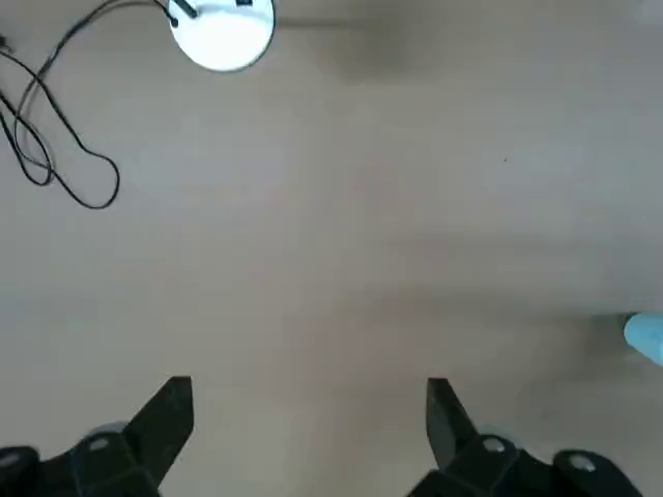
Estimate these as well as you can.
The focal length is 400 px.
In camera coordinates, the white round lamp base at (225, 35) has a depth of 21.1 in.
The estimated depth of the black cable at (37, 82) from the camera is 21.9 in.
